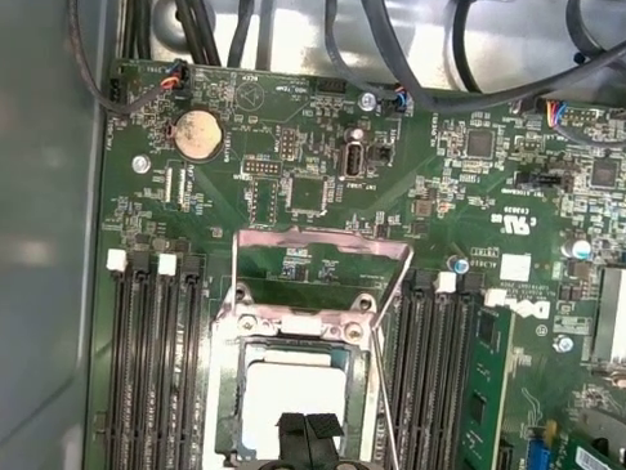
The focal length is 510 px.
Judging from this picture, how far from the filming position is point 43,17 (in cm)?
14.9

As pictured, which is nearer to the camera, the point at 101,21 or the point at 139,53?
the point at 101,21

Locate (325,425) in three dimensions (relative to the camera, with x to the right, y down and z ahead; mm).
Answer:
(3, 54, 144)

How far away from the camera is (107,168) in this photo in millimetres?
215

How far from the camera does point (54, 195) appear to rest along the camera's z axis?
6.78 inches

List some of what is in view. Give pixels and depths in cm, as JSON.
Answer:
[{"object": "motherboard socket", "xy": [251, 335], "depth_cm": 22.2}, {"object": "cpu", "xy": [281, 390], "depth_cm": 22.0}]

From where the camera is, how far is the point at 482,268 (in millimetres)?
235

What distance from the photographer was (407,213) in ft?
0.75

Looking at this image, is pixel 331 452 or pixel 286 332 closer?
pixel 331 452

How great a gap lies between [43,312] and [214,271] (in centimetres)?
7.3

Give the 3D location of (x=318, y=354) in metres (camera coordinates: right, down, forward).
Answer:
(0.002, 0.052, 0.222)

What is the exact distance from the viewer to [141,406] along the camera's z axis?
219 mm

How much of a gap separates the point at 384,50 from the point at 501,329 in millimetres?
117

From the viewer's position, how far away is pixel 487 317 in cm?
22.0

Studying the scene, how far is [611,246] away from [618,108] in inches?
2.44

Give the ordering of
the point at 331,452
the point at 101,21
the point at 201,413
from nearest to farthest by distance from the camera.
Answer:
1. the point at 331,452
2. the point at 101,21
3. the point at 201,413

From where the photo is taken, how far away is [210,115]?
212mm

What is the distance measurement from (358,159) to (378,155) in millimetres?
14
